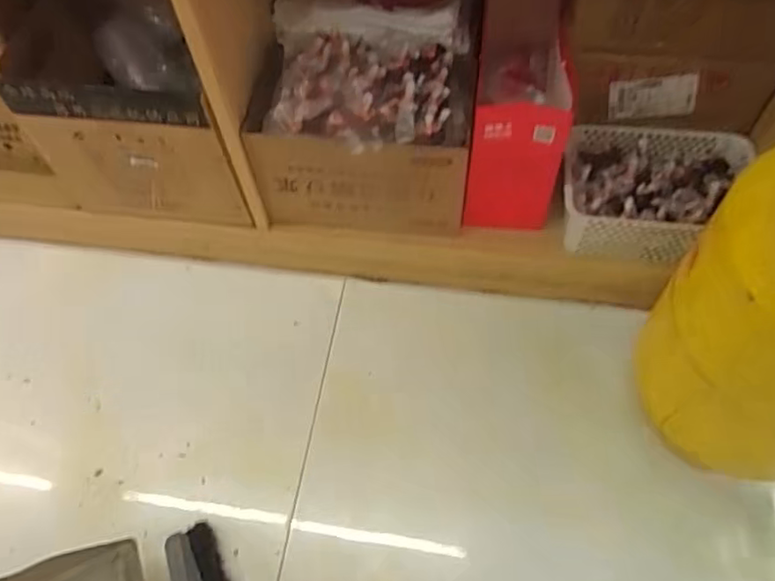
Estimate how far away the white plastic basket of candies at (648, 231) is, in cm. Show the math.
Edge pixels: (564, 155), (756, 155)
Actual span: about 31.6 cm
Span in pixels = 756 - 564 = 192 px
Focal length: about 610 px
Depth = focal length * actual span / span in pixels = 610 * 31.6 / 192 = 100.4 cm
